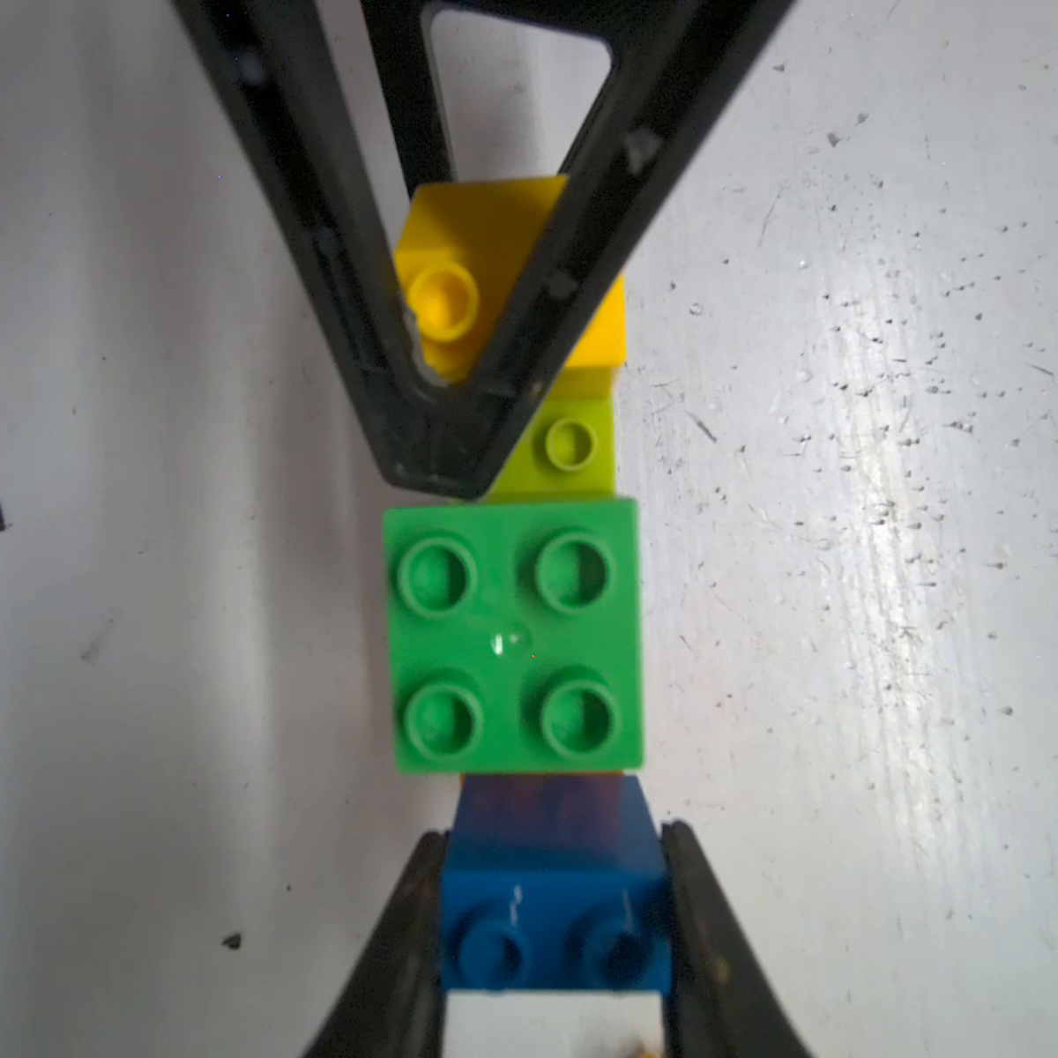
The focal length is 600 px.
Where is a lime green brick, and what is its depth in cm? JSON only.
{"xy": [581, 465], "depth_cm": 9.3}
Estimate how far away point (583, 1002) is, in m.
0.164
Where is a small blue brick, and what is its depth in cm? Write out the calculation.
Pixel: (557, 897)
Endpoints: (442, 881), (667, 884)
Span in the image = √((667 − 442)² + (884 − 881)²) = 225 px
Real span ≈ 2.8 cm
Distance from the camera = focal length × real span / span in the image = 600 × 2.8 / 225 = 7.5 cm
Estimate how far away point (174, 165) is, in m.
0.182
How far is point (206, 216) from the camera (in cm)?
18.0
